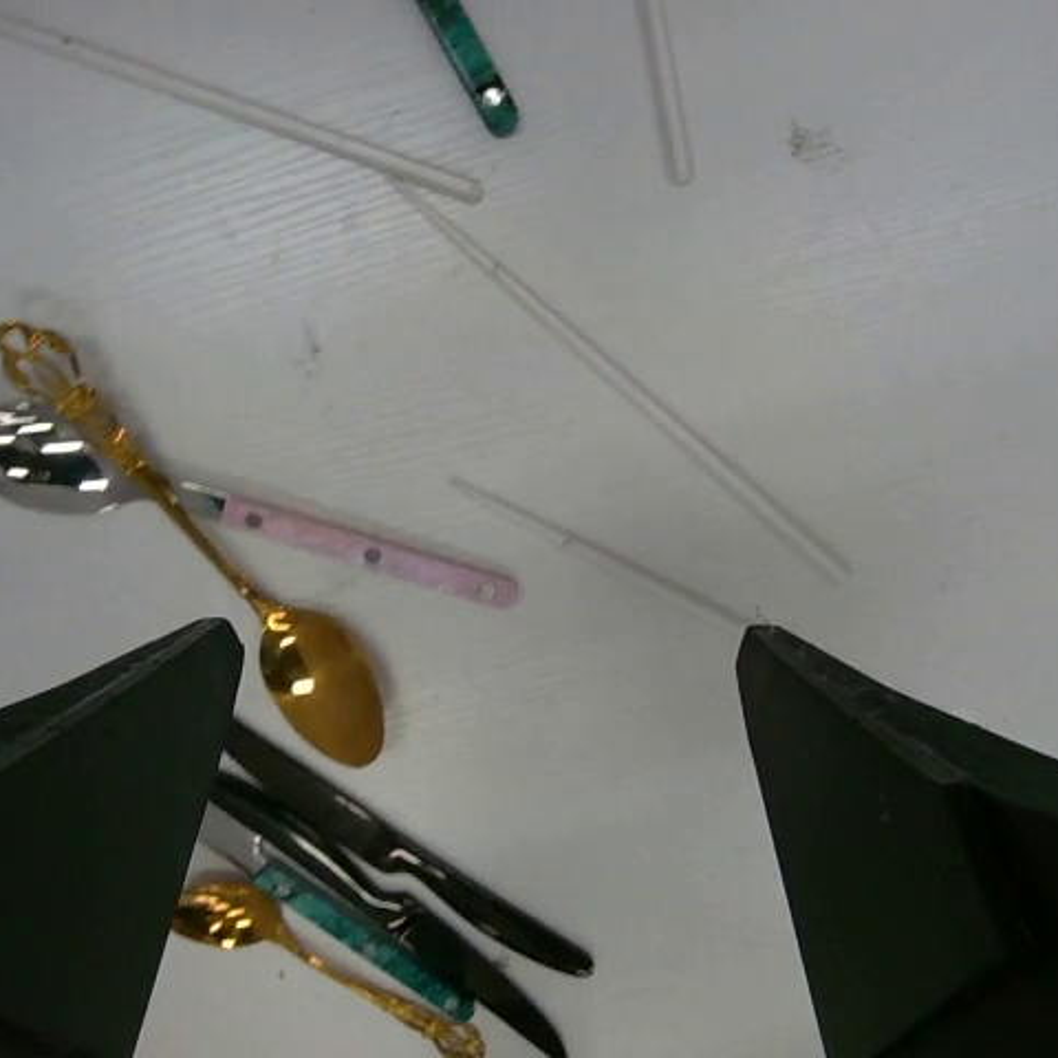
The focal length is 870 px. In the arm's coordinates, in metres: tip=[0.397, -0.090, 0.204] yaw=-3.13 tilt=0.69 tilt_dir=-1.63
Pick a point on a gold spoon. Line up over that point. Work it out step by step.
Gold spoon: pixel (318, 673)
Going straight down, the gripper lands at: (477, 494)
Offset right in the picture ≈ -0.061 m
Offset up in the picture ≈ -0.065 m
Picture right, in the arm's axes = (cos(yaw), sin(yaw)) = (cos(-3.13), sin(-3.13)) = (-1.000, -0.012)
Picture up, in the arm's axes = (-sin(yaw), cos(yaw)) = (0.012, -1.000)
Move = offset right × picture right + offset up × picture up = -0.061 × (-1.000, -0.012) + (-0.065) × (0.012, -1.000) = (0.060, 0.066) m
Goal = tip + move = (0.397, -0.090) + (0.060, 0.066) = (0.457, -0.024) m
Length of the move = √(0.060² + 0.066²) = 0.089 m
Lined up to begin with (within 0.02 m)? 0.089 ≥ 0.02, so no
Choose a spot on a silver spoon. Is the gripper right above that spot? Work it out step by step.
Silver spoon: pixel (14, 446)
Going straight down, the gripper lands at: (477, 494)
Offset right in the picture ≈ -0.162 m
Offset up in the picture ≈ 0.021 m
Picture right, in the arm's axes = (cos(yaw), sin(yaw)) = (cos(-3.13), sin(-3.13)) = (-1.000, -0.012)
Picture up, in the arm's axes = (-sin(yaw), cos(yaw)) = (0.012, -1.000)
Move = offset right × picture right + offset up × picture up = -0.162 × (-1.000, -0.012) + 0.021 × (0.012, -1.000) = (0.162, -0.019) m
Goal = tip + move = (0.397, -0.090) + (0.162, -0.019) = (0.559, -0.109) m
Length of the move = √(0.162² + (-0.019)²) = 0.163 m
Lined up (within 0.02 m)? 0.163 ≥ 0.02, so no
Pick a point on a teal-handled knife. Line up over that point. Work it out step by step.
Teal-handled knife: pixel (225, 836)
Going straight down, the gripper lands at: (477, 494)
Offset right in the picture ≈ -0.108 m
Offset up in the picture ≈ -0.146 m
Picture right, in the arm's axes = (cos(yaw), sin(yaw)) = (cos(-3.13), sin(-3.13)) = (-1.000, -0.012)
Picture up, in the arm's axes = (-sin(yaw), cos(yaw)) = (0.012, -1.000)
Move = offset right × picture right + offset up × picture up = -0.108 × (-1.000, -0.012) + (-0.146) × (0.012, -1.000) = (0.106, 0.147) m
Goal = tip + move = (0.397, -0.090) + (0.106, 0.147) = (0.503, 0.057) m
Length of the move = √(0.106² + 0.147²) = 0.181 m
Lined up to begin with (within 0.02 m)? 0.181 ≥ 0.02, so no
